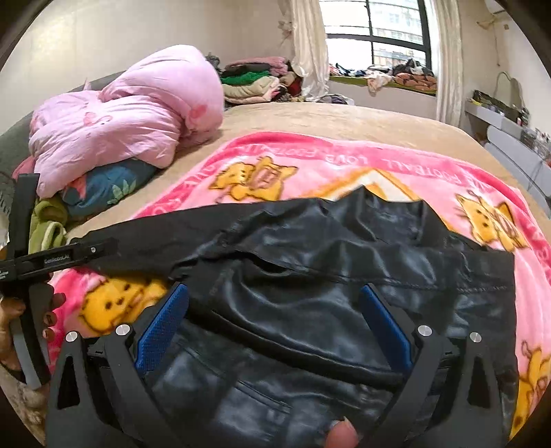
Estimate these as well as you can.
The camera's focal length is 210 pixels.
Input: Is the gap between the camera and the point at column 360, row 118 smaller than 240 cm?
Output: yep
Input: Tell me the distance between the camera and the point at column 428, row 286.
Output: approximately 17.8 cm
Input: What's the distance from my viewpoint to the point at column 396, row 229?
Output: approximately 27.6 cm
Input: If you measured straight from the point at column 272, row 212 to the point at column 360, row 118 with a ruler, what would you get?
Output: approximately 97.5 cm
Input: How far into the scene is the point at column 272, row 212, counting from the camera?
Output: approximately 31.0 cm
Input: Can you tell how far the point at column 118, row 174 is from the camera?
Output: approximately 50.0 cm
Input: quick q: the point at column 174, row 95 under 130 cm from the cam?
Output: yep
